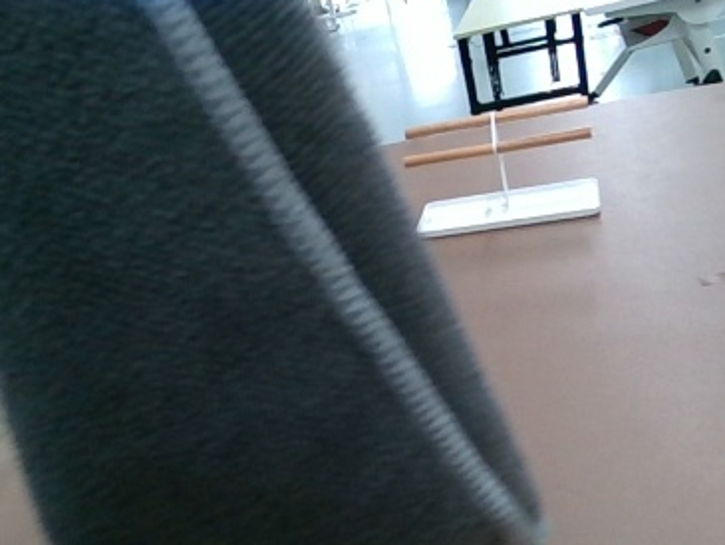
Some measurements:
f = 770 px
Need to know if point 183,528 is further from the camera than point 16,478. Answer: No
Need to know if point 283,464 is further from the camera than point 686,444. Answer: No
Need to know if point 479,239 is further from the camera than point 283,239. Answer: Yes
